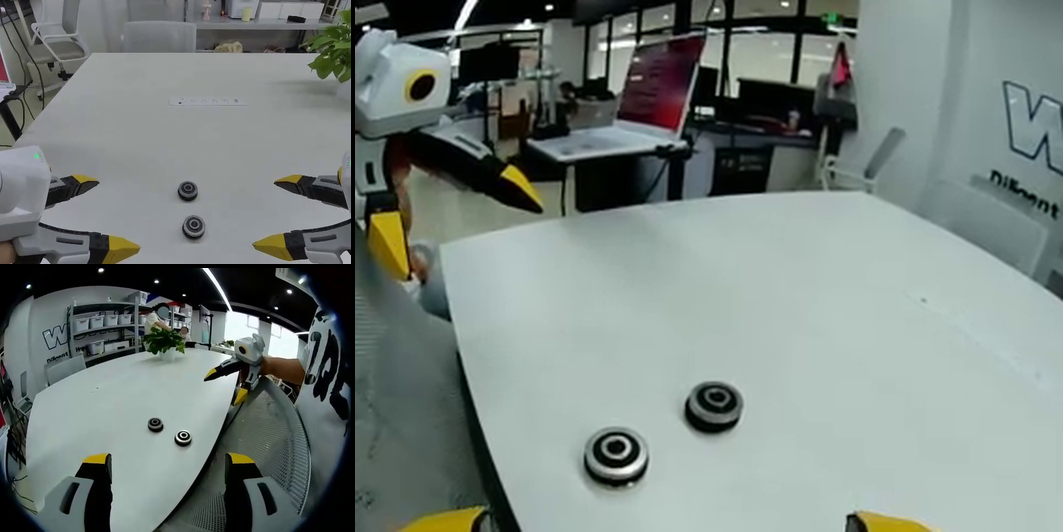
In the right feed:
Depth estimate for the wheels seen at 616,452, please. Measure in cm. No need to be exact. roughly 23 cm
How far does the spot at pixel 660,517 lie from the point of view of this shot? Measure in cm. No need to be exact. roughly 21 cm
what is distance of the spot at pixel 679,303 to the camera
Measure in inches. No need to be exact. roughly 17 in
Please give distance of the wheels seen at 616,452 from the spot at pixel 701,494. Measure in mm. roughly 64 mm
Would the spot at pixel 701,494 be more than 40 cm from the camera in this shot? no
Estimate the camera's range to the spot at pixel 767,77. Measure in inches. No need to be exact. roughly 140 in
